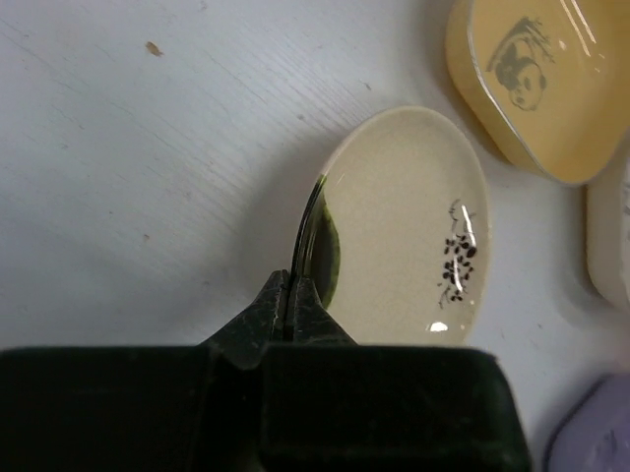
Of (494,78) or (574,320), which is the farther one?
(574,320)

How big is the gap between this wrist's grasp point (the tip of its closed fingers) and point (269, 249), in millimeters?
43

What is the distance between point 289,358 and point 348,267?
164mm

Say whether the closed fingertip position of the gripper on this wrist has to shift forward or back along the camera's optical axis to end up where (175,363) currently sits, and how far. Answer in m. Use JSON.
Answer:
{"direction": "back", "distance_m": 0.115}

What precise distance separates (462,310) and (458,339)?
0.02 metres

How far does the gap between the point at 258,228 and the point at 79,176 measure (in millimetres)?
78

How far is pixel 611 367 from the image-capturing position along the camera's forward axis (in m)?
0.31

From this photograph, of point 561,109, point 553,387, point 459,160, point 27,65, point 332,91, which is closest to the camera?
point 27,65

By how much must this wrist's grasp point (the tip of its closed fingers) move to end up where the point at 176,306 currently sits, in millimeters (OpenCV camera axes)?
(-53, 13, 24)

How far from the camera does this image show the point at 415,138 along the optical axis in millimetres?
200

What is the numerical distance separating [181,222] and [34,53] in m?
0.08

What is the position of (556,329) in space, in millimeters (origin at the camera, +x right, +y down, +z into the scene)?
(184, 67, 282)

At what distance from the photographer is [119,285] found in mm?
163

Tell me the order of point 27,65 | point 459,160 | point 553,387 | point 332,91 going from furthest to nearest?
1. point 553,387
2. point 459,160
3. point 332,91
4. point 27,65

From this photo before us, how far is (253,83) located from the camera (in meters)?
0.18

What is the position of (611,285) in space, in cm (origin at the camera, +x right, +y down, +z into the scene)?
(20.9, 3.2, 26.3)

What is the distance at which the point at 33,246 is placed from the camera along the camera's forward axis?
0.15m

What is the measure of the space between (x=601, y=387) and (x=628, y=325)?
5.8 cm

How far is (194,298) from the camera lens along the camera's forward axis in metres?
0.18

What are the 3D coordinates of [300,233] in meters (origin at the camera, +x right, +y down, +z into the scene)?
(-0.003, -0.003, 0.166)

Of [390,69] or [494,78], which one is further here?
[494,78]

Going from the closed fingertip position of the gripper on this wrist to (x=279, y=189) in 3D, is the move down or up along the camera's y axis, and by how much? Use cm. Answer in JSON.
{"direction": "up", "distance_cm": 4.1}

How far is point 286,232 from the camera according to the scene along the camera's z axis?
0.19m

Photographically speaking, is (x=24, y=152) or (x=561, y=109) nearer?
(x=24, y=152)

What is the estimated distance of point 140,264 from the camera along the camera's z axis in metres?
0.17

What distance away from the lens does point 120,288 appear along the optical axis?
0.536ft
